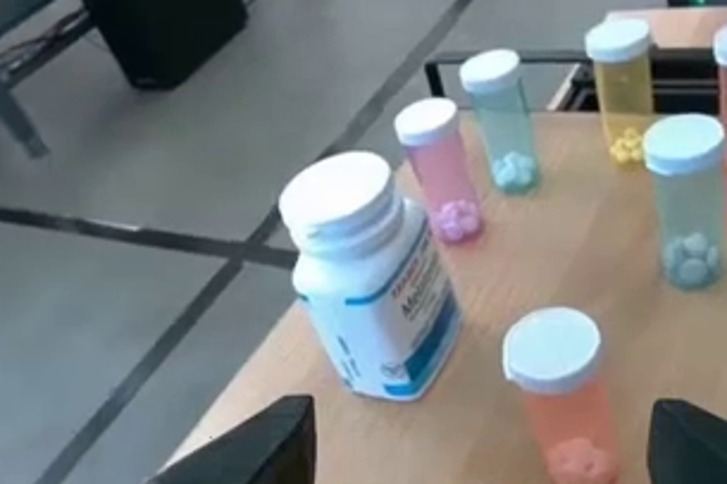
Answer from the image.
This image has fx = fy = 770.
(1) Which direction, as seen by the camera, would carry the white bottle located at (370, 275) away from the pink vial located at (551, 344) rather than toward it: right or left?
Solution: left
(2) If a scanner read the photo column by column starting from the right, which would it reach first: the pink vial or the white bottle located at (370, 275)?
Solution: the pink vial
